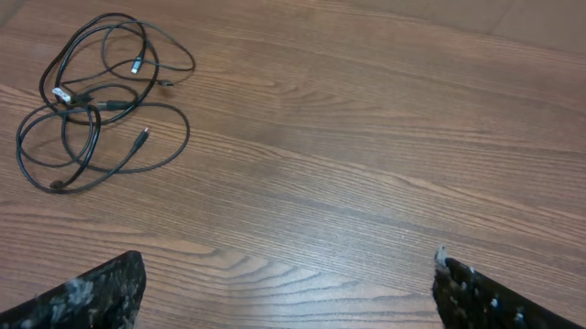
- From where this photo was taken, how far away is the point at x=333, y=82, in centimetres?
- Approx. 51.2 cm
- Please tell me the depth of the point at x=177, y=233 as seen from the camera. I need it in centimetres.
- Approx. 37.6 cm
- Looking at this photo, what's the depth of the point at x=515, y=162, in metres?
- Approx. 0.478 m
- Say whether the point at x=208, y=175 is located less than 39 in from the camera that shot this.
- Yes
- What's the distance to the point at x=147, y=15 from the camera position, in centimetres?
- Approx. 54.1 cm
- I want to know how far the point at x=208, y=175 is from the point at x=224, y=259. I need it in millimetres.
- Approx. 118 mm
